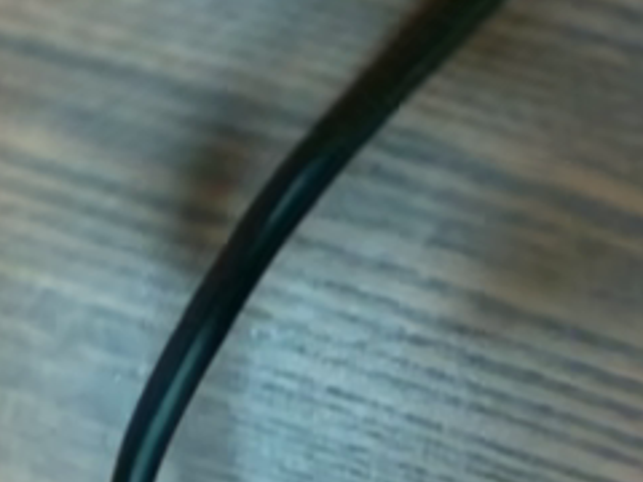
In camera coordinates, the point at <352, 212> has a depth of 11.2cm.
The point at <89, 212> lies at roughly 11.6cm from the camera.
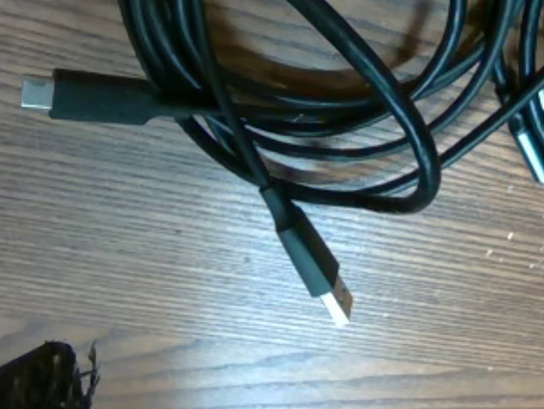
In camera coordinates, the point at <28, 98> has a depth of 14.8cm.
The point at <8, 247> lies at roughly 23.0cm from the camera.
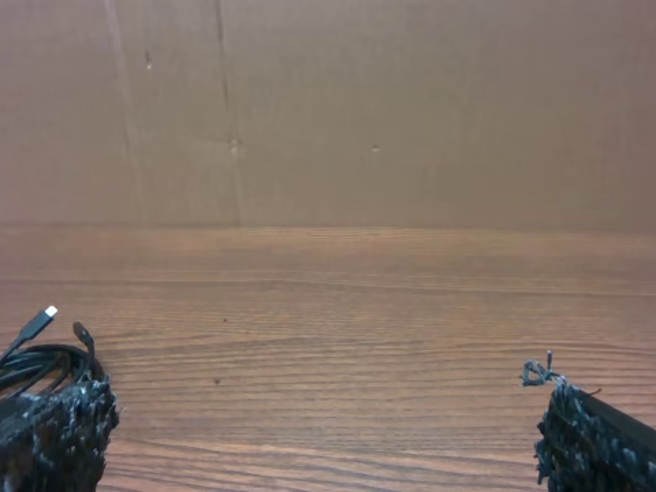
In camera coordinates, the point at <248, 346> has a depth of 40.1cm.
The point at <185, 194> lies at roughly 63.8cm from the camera.
